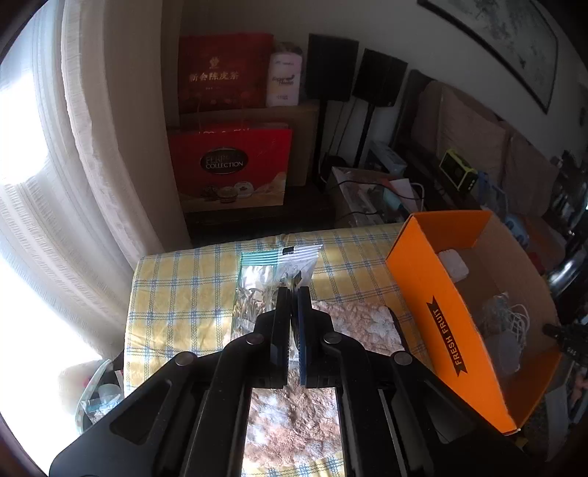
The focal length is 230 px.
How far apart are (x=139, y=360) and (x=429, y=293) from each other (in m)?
0.34

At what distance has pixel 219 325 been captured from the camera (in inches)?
8.91

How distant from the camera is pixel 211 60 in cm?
37.8

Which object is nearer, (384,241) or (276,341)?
(276,341)

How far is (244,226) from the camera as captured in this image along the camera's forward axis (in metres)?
0.60

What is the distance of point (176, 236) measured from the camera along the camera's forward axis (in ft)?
1.40

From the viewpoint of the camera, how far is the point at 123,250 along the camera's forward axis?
11.21 inches

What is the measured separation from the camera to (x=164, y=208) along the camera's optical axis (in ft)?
1.19

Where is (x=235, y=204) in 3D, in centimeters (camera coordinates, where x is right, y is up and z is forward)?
(-15.6, 8.8, 60.6)

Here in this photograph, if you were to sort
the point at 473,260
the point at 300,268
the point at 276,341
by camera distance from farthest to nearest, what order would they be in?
the point at 473,260
the point at 300,268
the point at 276,341

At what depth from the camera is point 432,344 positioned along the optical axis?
210 mm

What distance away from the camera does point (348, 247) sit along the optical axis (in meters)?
0.33

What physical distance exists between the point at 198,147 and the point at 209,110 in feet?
0.35

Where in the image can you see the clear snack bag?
(274,279)

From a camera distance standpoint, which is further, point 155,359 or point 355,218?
point 355,218

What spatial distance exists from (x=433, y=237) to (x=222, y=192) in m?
0.49

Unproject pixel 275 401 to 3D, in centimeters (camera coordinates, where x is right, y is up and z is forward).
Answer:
(-1.4, -14.0, 15.5)

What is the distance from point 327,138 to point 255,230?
1.973 ft
